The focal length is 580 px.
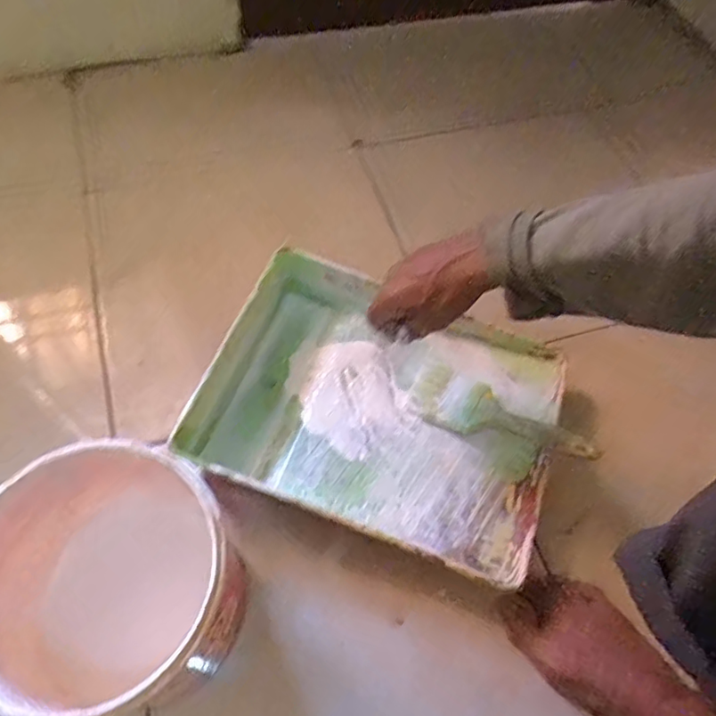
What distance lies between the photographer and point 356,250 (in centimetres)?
86.5

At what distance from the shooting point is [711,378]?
0.572 metres

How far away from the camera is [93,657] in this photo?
1.643 ft

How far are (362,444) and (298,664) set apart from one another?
217mm

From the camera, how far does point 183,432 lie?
57.1cm

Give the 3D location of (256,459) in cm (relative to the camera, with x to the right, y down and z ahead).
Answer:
(-10.9, 11.0, 62.3)

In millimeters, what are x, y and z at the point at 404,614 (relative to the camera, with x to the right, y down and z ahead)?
(45, 246, 553)

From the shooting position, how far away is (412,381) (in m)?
0.646

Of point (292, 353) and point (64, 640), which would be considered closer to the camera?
point (64, 640)

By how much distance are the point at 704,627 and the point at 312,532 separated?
0.338 meters

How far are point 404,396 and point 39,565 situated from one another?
38.3cm

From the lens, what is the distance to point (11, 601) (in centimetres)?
48.8

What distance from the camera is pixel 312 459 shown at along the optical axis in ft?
1.987

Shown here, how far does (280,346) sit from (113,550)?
0.912 feet

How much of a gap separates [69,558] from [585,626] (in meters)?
0.479

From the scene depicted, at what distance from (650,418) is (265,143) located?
2.034 ft

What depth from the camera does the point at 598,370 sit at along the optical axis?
61.7 cm

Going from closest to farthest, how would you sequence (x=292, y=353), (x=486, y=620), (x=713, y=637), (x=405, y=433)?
(x=713, y=637) → (x=486, y=620) → (x=405, y=433) → (x=292, y=353)

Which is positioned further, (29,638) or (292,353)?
(292,353)

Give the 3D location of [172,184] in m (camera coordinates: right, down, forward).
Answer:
(-0.257, -0.240, 0.799)

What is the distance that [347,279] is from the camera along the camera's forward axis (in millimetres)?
670

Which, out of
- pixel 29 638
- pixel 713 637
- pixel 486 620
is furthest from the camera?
pixel 486 620

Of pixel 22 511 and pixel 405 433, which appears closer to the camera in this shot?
pixel 22 511
